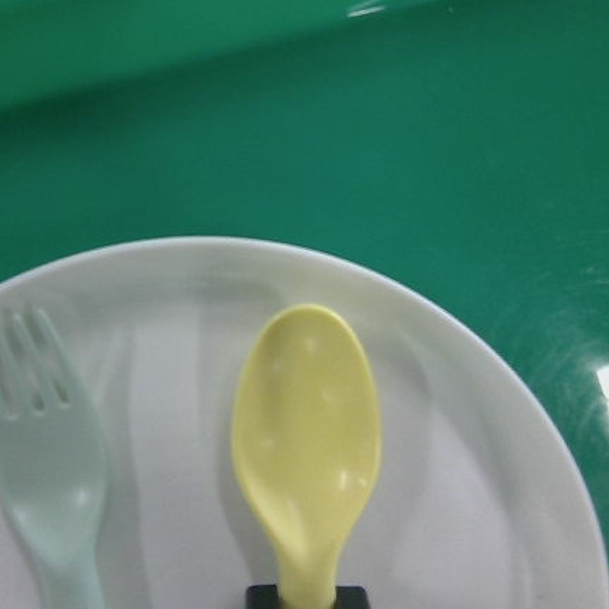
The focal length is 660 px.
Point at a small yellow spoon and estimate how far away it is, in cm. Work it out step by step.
Location: (305, 418)
Edge pixels: (233, 456), (379, 456)
Apparent span = 379 - 233 = 146 px
Actual span ~ 3.2 cm
Depth = focal length * actual span / apparent span = 660 * 3.2 / 146 = 14.5 cm
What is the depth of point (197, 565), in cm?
15.5
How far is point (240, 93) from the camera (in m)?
0.16
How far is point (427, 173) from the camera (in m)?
0.16
